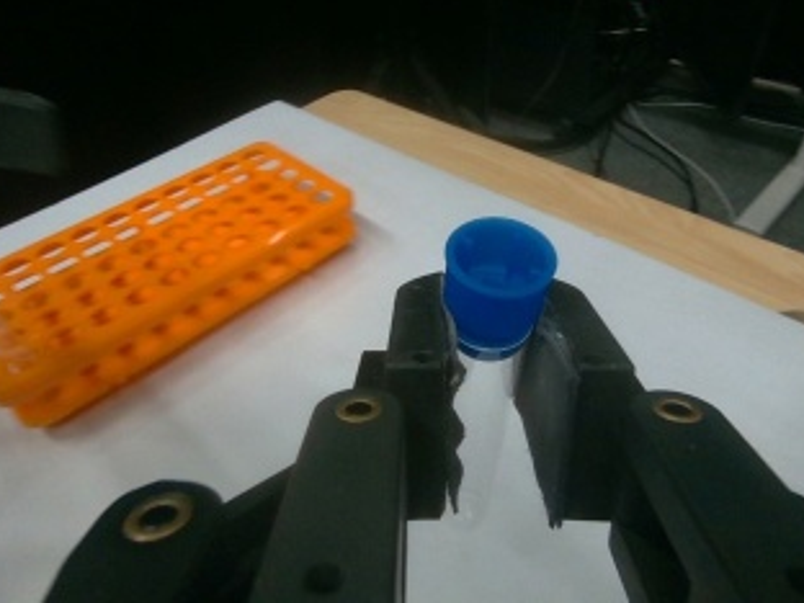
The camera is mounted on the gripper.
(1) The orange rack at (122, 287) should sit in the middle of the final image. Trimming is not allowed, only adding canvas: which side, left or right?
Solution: left
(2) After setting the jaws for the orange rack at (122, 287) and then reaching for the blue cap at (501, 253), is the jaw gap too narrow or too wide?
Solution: too wide
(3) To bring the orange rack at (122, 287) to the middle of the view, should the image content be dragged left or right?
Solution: right
